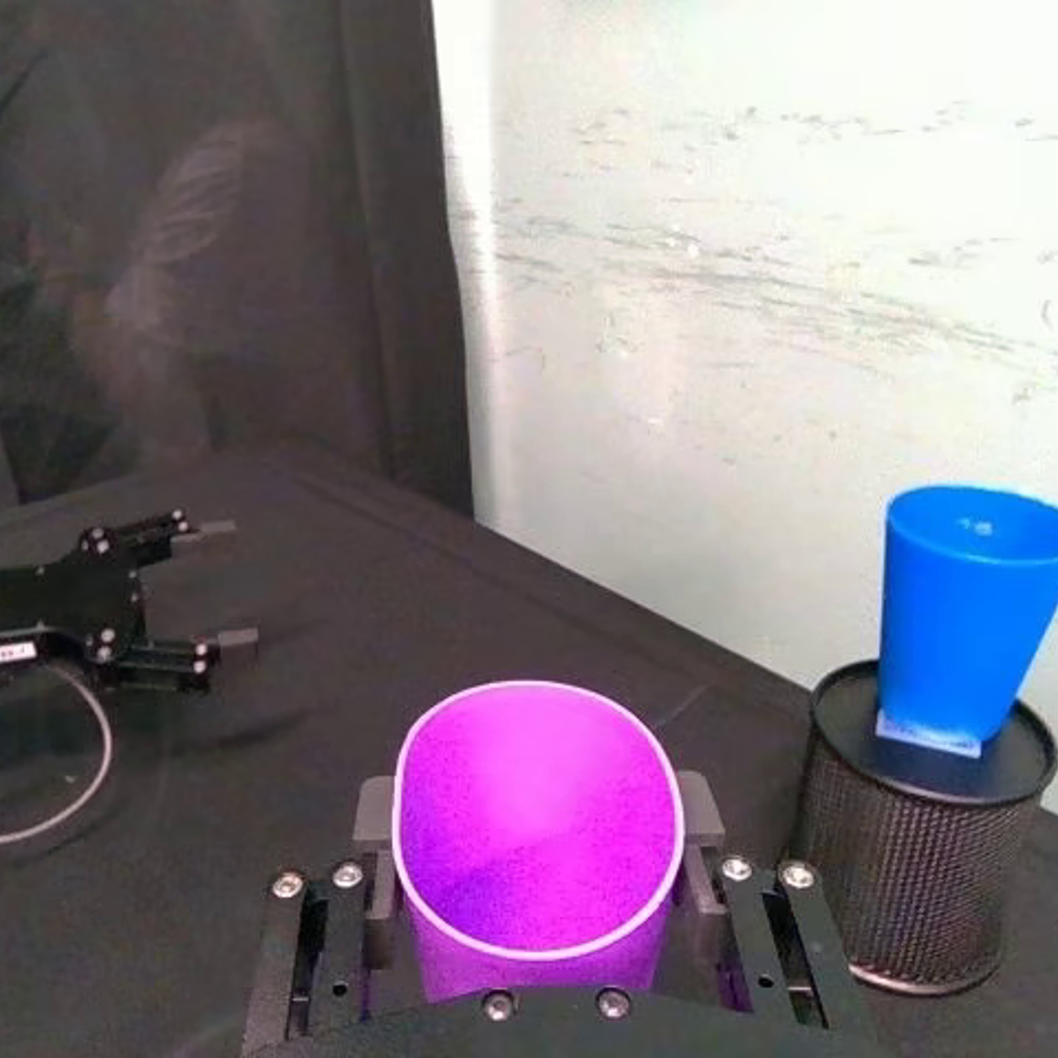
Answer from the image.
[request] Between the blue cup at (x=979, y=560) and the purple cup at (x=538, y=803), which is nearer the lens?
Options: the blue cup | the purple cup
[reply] the purple cup
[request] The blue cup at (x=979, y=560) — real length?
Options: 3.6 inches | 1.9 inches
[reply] 3.6 inches
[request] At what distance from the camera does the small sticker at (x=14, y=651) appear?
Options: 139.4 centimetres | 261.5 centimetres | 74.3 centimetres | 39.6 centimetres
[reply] 39.6 centimetres
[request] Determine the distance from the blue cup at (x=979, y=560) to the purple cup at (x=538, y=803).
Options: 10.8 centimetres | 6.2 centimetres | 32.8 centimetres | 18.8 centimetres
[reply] 18.8 centimetres
